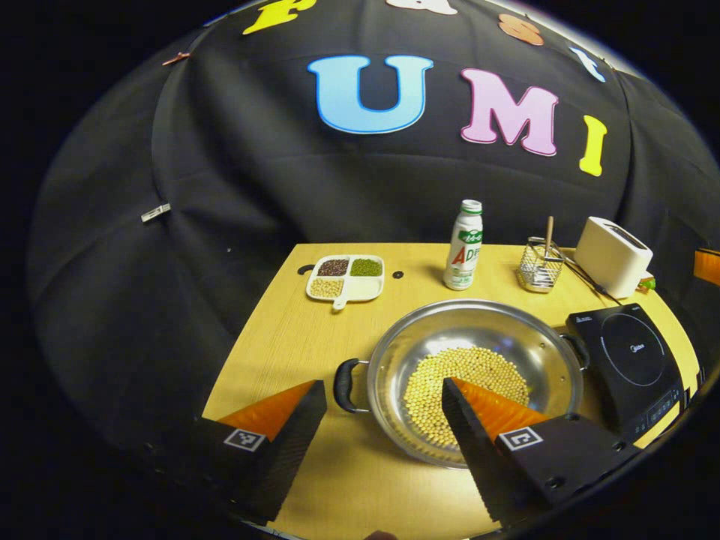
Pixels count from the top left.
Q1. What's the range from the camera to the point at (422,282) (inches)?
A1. It's about 19.7 inches away.

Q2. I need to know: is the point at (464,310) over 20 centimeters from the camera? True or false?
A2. true

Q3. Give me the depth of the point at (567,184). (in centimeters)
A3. The point at (567,184) sits about 54.6 centimeters away.

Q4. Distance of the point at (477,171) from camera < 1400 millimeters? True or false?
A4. true

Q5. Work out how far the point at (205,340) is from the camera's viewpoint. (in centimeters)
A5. Estimated at 61.5 centimeters.

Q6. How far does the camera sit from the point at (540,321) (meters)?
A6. 0.272 meters or so.

